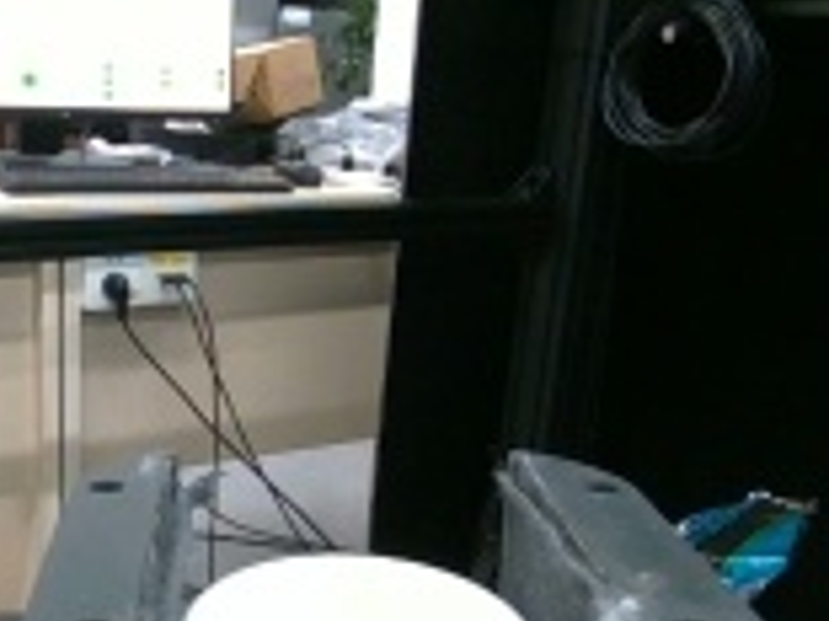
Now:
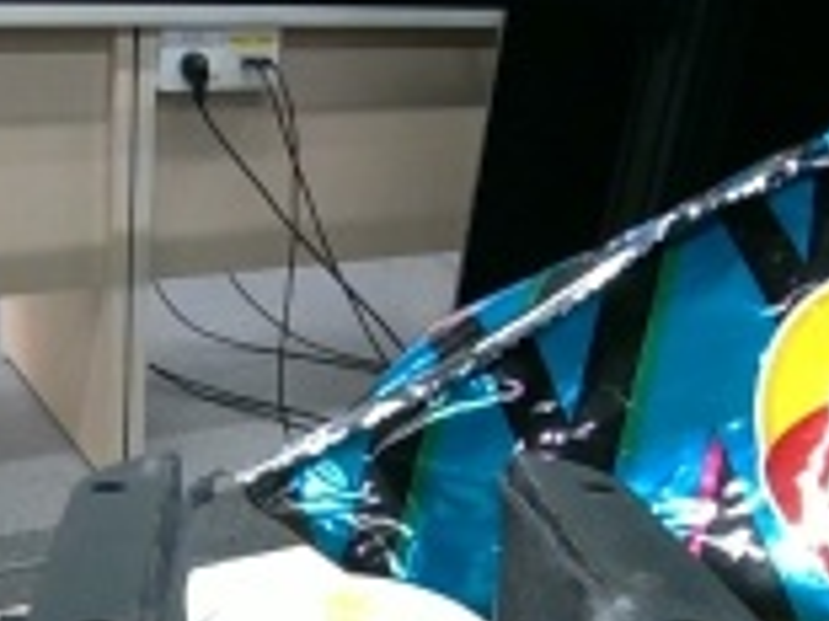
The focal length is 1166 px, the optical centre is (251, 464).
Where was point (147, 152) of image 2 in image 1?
[73, 365]
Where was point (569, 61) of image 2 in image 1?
[459, 278]
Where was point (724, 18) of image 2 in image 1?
[594, 238]
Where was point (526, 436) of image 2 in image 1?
out of view
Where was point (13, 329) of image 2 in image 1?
out of view
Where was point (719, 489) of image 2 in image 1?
out of view
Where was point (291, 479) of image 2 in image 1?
out of view
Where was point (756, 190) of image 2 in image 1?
out of view
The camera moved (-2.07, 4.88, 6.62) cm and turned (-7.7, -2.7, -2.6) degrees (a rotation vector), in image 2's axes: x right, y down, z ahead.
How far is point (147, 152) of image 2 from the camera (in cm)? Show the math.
Match in image 1: (73, 365)
Lens distortion: small
Corrected for the turn = (73, 365) rotated by (7.7, 2.7, 2.6) degrees = (134, 199)
Disparity in y = 199 - 152 = 47 px
Pixels from centre = 199 - 464 = -265 px
Depth = (focal length · move down - pixels from centre · move ahead) / disparity = (1166 · 4.88 - (-265) · 6.62) / 47 = (5690.08 - (-1754.3)) / 47 = 7444.38 / 47 = 158.4 cm
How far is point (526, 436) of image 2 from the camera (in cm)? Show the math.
Match in image 1: out of view, so can't triangulate
Depth by eye ≈ 17.7 cm
